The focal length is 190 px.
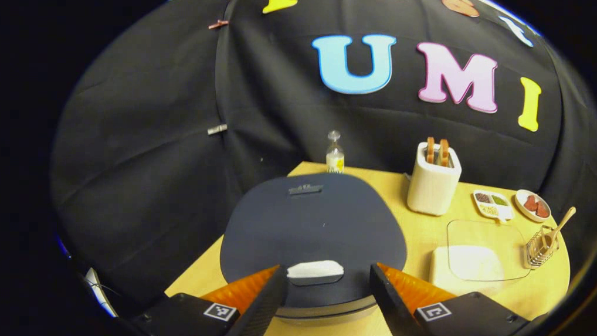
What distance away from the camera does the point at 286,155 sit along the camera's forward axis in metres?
0.906

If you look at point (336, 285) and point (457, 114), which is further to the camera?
point (457, 114)

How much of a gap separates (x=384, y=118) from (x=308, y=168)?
1.290ft

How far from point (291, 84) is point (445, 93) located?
635mm

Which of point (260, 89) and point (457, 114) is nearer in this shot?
point (457, 114)

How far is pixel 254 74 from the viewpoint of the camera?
0.781 meters

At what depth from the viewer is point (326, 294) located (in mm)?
126

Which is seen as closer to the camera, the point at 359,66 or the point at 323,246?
the point at 323,246

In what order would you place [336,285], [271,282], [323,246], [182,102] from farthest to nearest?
[182,102] > [323,246] > [336,285] > [271,282]

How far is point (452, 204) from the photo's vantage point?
1.464ft

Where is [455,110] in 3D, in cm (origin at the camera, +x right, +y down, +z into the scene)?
(59.2, -27.9, 50.6)

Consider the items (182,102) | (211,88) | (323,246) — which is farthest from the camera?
(211,88)

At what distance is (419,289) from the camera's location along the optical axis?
75 millimetres

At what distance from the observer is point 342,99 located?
71.0cm

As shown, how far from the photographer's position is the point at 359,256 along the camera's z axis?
15.7 cm

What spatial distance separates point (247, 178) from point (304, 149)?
1.154ft

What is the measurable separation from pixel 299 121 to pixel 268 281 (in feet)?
2.530

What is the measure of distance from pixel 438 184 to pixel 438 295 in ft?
1.404

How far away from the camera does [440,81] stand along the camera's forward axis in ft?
1.603

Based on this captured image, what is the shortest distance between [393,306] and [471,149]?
2.683 feet

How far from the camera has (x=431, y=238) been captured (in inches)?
13.77

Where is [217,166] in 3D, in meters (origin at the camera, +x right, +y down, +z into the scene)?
(-0.411, -0.017, 0.892)

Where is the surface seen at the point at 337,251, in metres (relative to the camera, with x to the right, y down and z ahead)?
(0.037, 0.096, 0.168)
